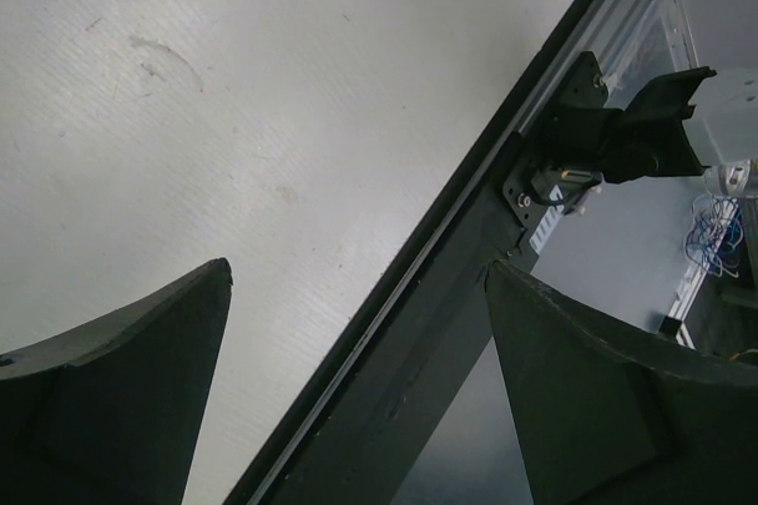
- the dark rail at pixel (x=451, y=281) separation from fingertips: 12.7 inches
